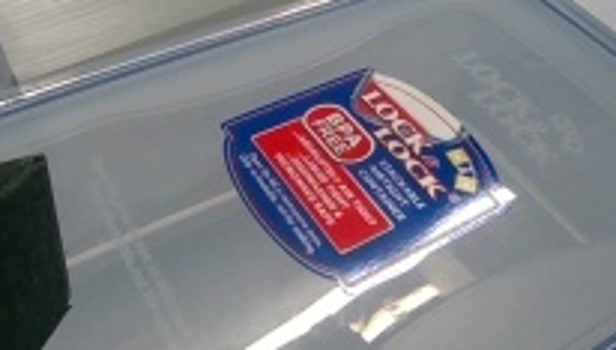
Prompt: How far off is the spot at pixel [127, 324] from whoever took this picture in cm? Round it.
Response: 19 cm

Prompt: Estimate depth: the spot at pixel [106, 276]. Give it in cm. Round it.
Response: 20 cm

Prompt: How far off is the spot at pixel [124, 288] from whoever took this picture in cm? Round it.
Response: 19 cm

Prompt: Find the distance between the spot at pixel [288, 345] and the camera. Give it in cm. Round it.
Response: 19 cm

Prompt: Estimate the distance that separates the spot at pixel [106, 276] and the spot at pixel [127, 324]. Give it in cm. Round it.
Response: 2 cm

